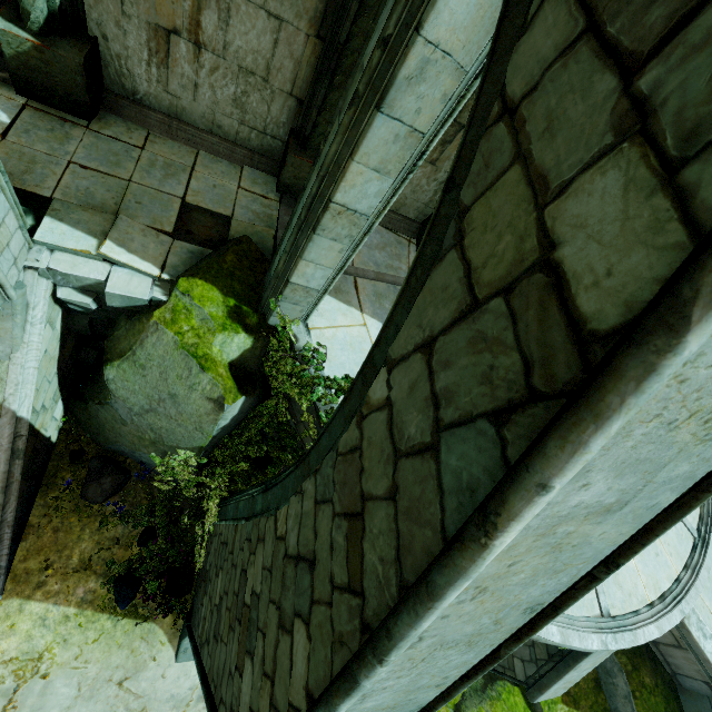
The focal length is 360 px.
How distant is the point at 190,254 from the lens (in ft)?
19.0

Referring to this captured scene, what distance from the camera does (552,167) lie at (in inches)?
41.5

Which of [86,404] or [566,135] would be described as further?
[86,404]

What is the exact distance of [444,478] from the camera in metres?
1.21

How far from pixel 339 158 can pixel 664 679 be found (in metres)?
12.7

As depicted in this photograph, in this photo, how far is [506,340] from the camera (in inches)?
42.8

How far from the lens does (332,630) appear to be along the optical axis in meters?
1.72

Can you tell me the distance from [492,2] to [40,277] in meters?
6.05

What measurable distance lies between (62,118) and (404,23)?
6.12 meters

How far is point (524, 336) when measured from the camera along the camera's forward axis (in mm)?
1022

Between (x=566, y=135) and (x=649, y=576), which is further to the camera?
(x=649, y=576)

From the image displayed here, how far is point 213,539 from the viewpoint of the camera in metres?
5.91

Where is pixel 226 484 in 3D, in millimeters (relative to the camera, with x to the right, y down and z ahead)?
(-2635, 2613, 7238)

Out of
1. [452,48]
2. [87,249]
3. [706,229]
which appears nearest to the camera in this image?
[706,229]

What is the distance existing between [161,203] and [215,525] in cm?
546

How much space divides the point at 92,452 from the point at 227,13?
308 inches

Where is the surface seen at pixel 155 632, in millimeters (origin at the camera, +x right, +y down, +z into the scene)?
(-3726, 5130, 6605)

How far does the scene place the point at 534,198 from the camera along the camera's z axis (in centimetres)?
111

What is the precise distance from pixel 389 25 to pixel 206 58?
15.4 ft

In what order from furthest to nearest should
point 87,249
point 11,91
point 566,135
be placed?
point 11,91, point 87,249, point 566,135

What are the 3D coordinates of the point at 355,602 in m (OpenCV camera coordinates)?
(0.00, 1.09, 1.57)

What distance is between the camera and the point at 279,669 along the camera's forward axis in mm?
2201

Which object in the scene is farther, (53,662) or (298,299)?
(53,662)
